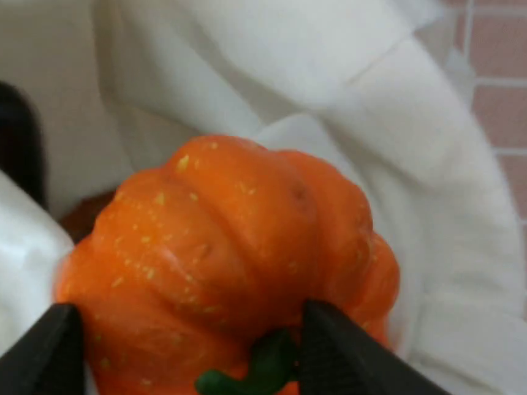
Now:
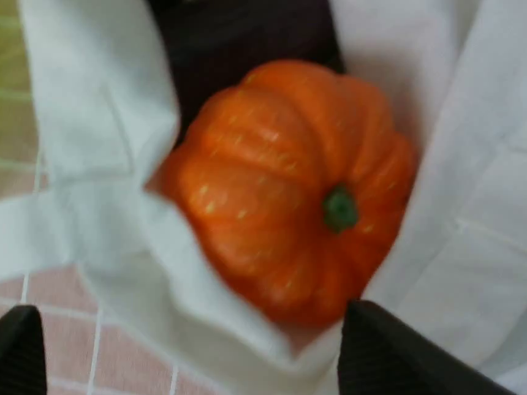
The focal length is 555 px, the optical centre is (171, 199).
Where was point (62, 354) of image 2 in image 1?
out of view
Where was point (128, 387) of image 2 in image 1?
out of view
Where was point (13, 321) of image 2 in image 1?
on the gripper
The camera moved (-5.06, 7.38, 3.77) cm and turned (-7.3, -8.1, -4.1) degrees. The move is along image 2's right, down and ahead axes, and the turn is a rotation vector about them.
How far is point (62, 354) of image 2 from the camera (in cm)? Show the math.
Same point in image 1: out of view, so can't triangulate
Depth by eye ≈ 32.6 cm
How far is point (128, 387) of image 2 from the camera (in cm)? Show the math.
Same point in image 1: out of view, so can't triangulate
Depth by eye ≈ 31.9 cm
